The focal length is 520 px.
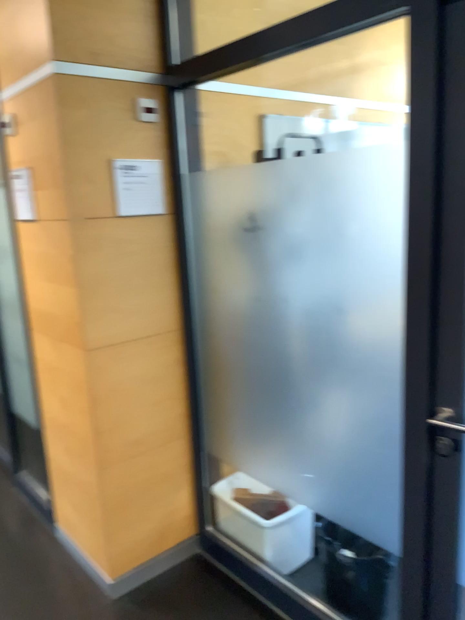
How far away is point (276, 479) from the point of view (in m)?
2.04

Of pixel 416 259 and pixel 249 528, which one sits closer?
pixel 416 259

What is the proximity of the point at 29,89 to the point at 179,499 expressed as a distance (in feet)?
6.09

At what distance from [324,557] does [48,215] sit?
6.06ft

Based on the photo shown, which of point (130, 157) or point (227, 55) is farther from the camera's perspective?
point (130, 157)

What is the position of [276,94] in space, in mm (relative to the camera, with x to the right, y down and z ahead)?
(212, -991, 2467)

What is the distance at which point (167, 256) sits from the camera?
2.17 m

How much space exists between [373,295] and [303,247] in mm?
308

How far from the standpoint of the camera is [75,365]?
2.20 metres

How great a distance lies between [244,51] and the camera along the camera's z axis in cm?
171

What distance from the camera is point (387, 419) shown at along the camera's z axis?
5.13 ft

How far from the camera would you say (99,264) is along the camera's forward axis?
78.1 inches

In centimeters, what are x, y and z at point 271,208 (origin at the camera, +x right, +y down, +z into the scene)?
(14, -33, 181)

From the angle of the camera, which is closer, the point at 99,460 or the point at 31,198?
the point at 99,460

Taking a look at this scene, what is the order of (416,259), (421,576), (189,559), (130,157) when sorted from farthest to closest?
(189,559)
(130,157)
(421,576)
(416,259)

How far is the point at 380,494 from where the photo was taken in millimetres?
1630

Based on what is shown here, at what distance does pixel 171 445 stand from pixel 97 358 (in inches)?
21.9

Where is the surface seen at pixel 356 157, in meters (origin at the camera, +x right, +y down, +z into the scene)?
(0.36, -0.42, 1.50)

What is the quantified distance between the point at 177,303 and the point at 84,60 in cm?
99

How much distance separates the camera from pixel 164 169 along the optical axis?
2.11 meters

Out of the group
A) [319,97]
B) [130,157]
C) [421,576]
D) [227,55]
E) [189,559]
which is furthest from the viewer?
[319,97]

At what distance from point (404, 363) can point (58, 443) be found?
5.71ft

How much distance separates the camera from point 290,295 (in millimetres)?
1812
